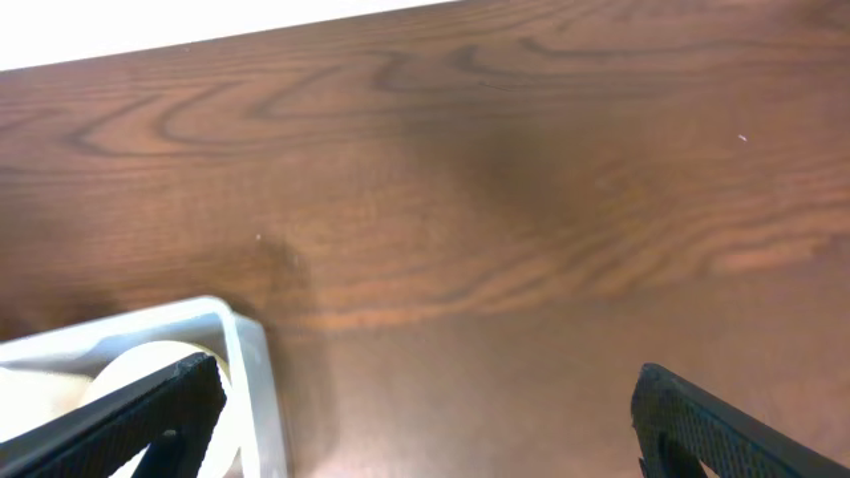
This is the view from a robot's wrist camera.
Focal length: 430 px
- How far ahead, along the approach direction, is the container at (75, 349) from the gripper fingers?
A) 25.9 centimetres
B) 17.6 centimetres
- B) 17.6 centimetres
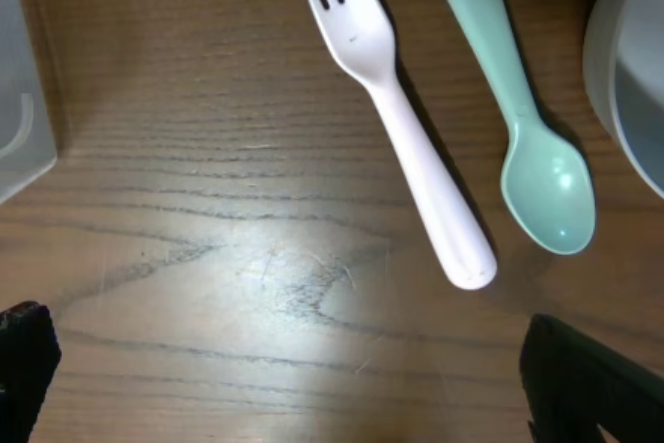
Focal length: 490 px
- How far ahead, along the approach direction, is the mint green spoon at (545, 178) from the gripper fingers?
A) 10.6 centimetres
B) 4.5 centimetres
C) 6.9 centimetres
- A) 10.6 centimetres
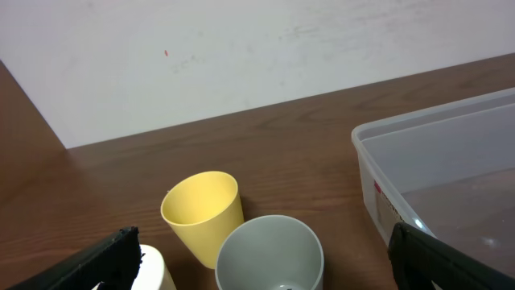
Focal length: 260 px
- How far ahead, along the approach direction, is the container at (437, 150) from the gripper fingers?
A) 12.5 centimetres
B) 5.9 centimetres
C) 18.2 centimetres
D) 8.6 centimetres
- C) 18.2 centimetres
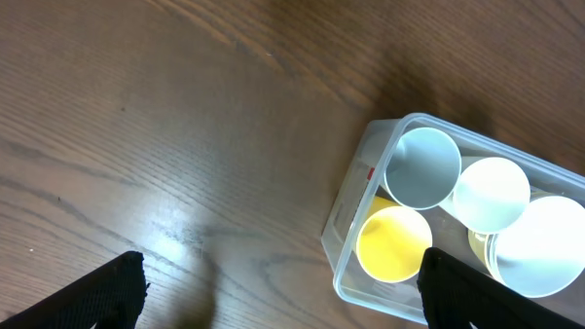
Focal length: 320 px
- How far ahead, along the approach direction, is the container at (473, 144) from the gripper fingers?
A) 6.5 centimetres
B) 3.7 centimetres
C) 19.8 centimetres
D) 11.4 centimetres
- C) 19.8 centimetres
